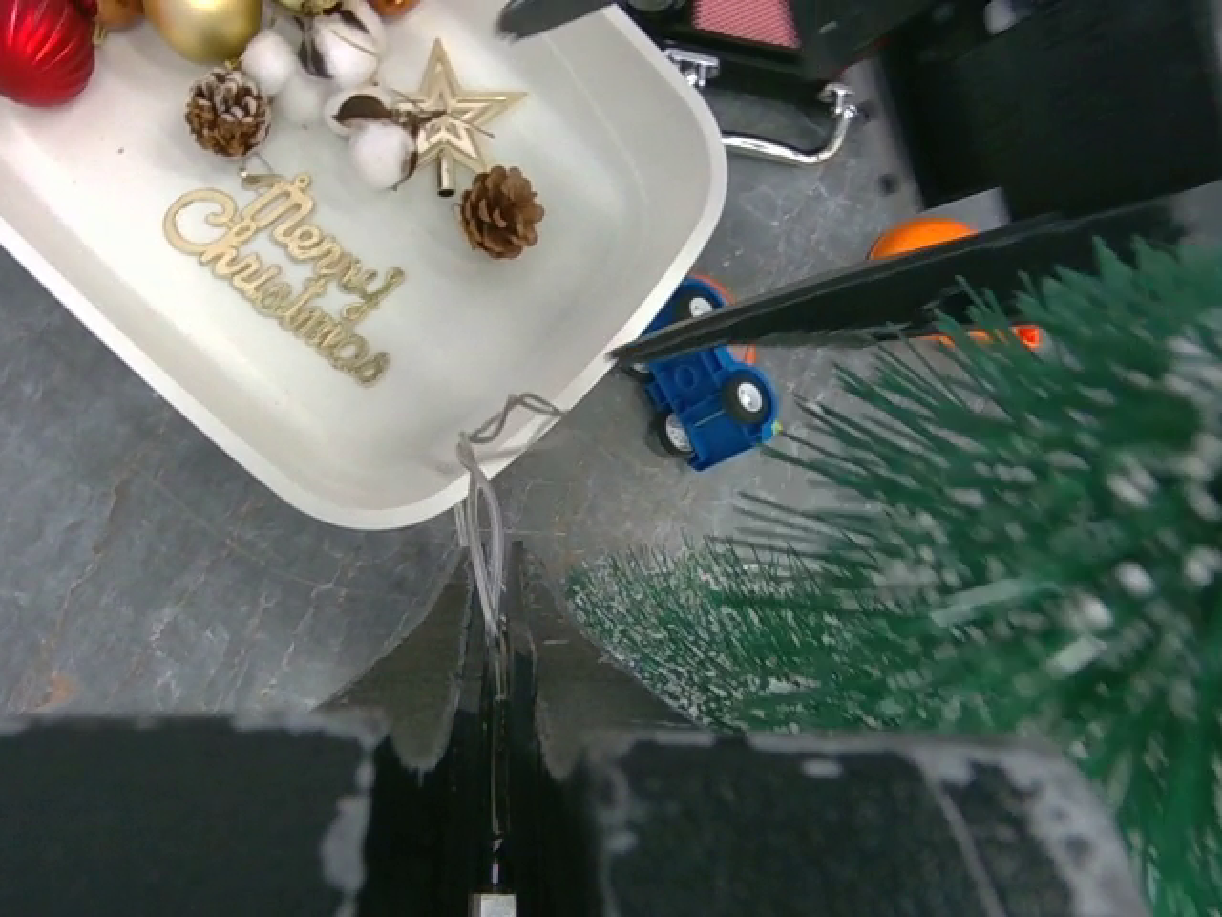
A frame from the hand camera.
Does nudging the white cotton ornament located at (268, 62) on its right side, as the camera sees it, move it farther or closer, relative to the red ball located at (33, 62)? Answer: closer
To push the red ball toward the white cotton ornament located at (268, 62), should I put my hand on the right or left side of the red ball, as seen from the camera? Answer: left
